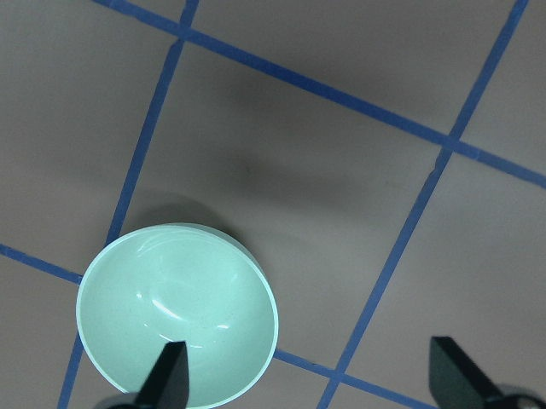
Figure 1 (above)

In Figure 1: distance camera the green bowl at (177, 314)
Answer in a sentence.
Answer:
I'd say 35.4 centimetres.
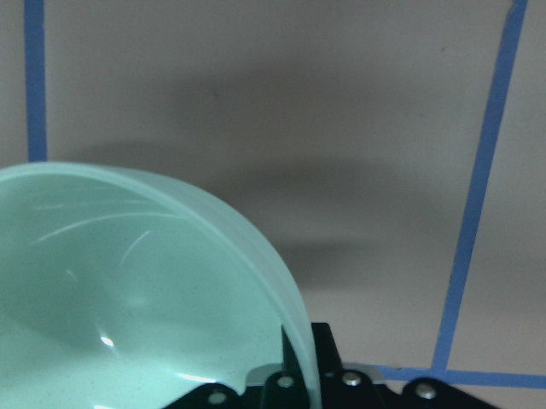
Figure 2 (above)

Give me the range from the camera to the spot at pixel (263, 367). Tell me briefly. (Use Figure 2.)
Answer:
Close to 12.3 centimetres.
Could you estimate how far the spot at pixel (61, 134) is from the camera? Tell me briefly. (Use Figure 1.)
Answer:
Approximately 32.9 centimetres.
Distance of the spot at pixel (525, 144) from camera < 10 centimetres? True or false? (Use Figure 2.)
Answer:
false
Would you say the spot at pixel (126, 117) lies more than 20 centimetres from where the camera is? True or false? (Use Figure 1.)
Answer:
true
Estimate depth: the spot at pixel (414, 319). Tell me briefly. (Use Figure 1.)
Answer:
Roughly 35.7 centimetres.
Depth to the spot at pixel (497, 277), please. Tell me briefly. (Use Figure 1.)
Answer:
Estimated at 34.5 centimetres.
